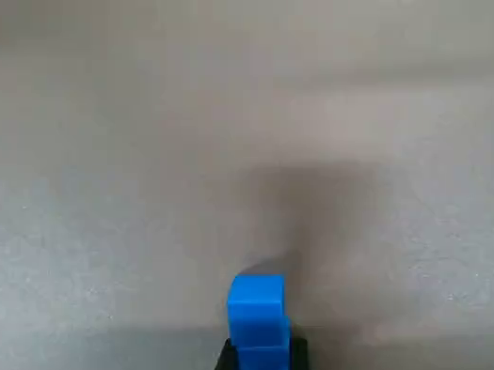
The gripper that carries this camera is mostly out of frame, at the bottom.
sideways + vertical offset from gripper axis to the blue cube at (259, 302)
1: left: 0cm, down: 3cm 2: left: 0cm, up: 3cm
2
